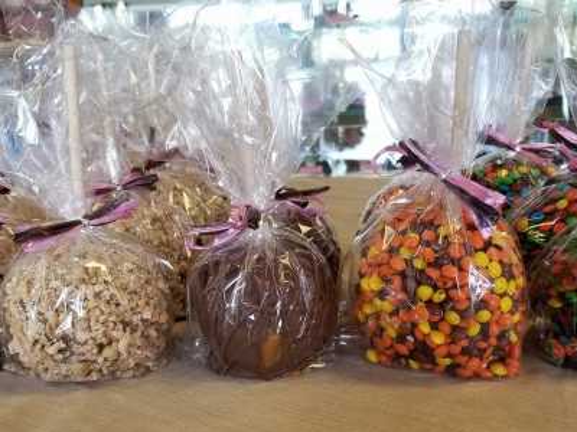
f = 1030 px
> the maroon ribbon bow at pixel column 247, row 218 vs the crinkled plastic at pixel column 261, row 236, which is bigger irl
the crinkled plastic
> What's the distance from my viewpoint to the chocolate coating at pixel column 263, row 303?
roughly 531 mm
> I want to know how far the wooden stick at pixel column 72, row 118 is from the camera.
roughly 543 mm
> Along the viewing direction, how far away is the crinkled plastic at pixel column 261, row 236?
roughly 550 mm
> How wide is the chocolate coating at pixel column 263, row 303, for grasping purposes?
roughly 80 mm
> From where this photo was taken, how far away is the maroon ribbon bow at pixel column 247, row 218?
roughly 552 mm
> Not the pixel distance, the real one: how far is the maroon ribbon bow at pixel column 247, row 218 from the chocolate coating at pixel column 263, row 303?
roughly 50 mm
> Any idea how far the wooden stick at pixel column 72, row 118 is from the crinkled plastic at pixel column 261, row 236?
roughly 117 mm
